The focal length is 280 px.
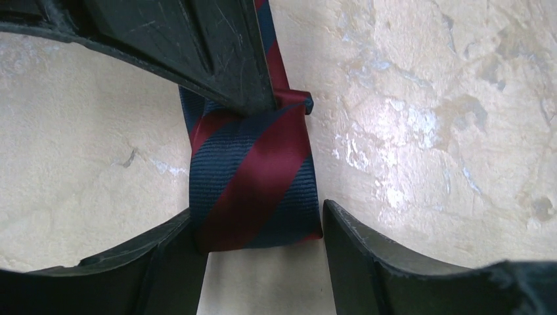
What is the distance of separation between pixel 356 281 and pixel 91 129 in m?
0.17

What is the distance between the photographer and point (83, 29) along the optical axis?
91 mm

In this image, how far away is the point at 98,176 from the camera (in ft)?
0.53

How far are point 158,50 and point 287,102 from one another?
61 millimetres

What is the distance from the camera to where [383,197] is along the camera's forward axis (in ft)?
0.51

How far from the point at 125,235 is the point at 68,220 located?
1.32 inches

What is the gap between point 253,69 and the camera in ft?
0.37

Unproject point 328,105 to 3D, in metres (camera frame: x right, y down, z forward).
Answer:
(0.027, -0.030, 0.165)

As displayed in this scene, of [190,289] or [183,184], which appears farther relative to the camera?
[183,184]

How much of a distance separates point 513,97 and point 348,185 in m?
0.11

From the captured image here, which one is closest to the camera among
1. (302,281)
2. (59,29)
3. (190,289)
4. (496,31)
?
(59,29)

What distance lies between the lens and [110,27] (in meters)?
0.09

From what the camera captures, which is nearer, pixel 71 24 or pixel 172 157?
pixel 71 24

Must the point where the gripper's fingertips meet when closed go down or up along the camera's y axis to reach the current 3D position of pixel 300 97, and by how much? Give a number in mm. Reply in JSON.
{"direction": "up", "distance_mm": 56}

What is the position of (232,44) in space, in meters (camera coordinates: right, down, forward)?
(-0.018, -0.043, 0.106)

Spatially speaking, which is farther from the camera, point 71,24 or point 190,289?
point 190,289

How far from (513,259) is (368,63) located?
0.14m

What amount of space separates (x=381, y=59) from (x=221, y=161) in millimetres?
116

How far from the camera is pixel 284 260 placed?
0.498ft

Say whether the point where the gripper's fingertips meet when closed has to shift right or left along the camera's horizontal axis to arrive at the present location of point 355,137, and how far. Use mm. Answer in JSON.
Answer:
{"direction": "right", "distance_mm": 49}

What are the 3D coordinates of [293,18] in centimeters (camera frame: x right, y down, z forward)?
(0.7, -8.6, 17.4)

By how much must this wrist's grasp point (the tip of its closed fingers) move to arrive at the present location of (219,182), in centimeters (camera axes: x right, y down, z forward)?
(-1.8, -1.5, -3.2)

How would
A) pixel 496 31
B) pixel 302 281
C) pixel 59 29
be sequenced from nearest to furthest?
1. pixel 59 29
2. pixel 302 281
3. pixel 496 31

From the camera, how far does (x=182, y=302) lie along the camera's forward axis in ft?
0.33

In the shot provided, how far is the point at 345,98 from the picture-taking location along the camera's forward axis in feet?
0.54

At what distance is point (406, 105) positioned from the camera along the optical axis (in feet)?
0.54

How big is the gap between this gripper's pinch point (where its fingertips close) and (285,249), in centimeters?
2.7
